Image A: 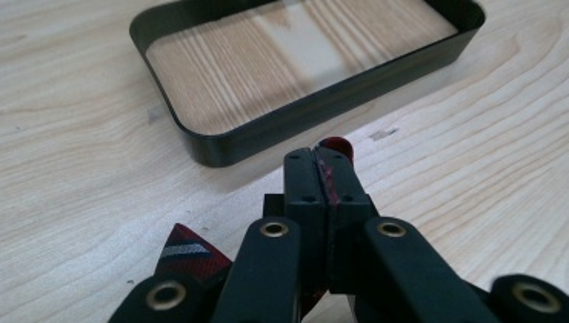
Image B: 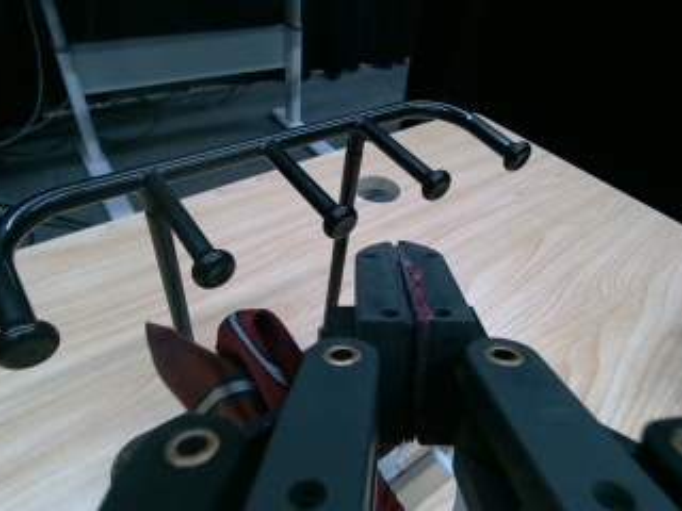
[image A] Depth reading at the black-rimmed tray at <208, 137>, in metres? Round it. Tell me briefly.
Depth: 0.15 metres.
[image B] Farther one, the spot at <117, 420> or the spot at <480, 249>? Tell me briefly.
The spot at <480, 249> sits farther back.
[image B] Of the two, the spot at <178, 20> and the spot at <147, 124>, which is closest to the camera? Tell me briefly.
The nearer one is the spot at <178, 20>.
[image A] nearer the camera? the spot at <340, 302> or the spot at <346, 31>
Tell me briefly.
That would be the spot at <340, 302>.
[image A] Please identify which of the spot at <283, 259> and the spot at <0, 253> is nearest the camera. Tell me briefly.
The spot at <283, 259>, by the look of it.
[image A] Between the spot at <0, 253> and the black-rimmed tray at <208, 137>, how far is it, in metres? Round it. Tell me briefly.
Looks like 0.11 metres.
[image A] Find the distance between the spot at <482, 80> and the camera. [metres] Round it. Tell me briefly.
Depth: 0.22 metres.
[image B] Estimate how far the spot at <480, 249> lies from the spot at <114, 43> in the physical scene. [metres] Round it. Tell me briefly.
The distance is about 1.43 metres.
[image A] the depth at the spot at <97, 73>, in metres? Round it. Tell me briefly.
About 0.20 metres from the camera.
